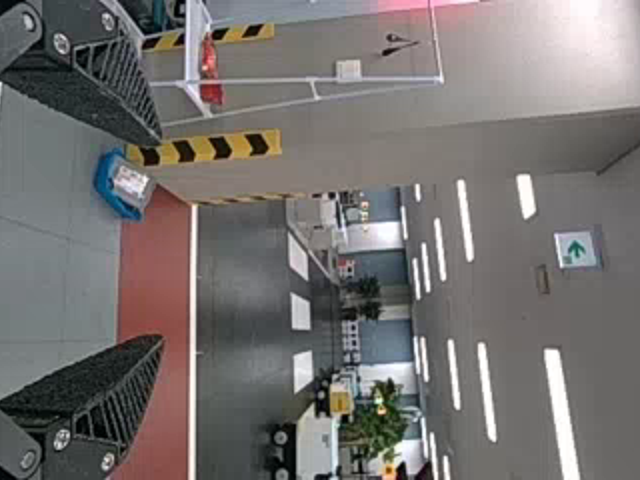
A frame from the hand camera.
- What distance is point <547, 383> from the camera at?
- 3.74 m or so.
- How far apart are point <547, 383> and point <5, 295> in real space, point to point?
- It comes to 3.95 m.
- Tell which is farther away: point <5, 295> or point <315, 189>.
- Point <315, 189> is further.
- Is it point <491, 81> or point <475, 393> that's farther from the camera?
- I think point <475, 393>.
